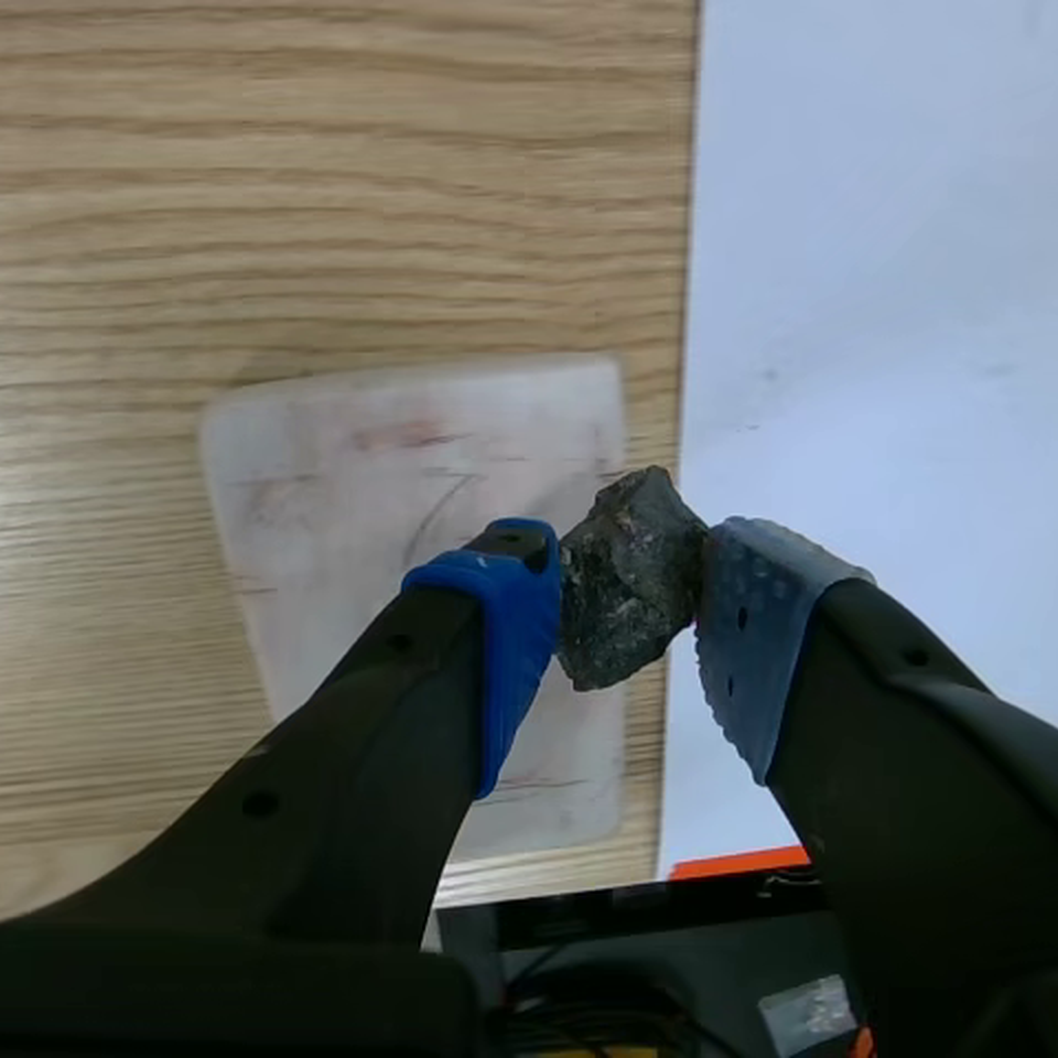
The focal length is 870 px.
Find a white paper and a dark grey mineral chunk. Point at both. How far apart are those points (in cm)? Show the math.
White paper: pixel (957, 314), depth ≈ 13.6 cm
Dark grey mineral chunk: pixel (629, 556), depth ≈ 13.8 cm
Gap across the image ≈ 6.4 cm
Depth gap = 13.8 - 13.6 = 0.2 cm
Straight-line distance = sqrt(gap across the image^2 + depth gap^2) = sqrt(6.4^2 + 0.2^2) = 6.4 cm
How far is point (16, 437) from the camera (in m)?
0.126
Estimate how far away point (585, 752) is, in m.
0.159
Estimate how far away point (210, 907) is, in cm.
6.8
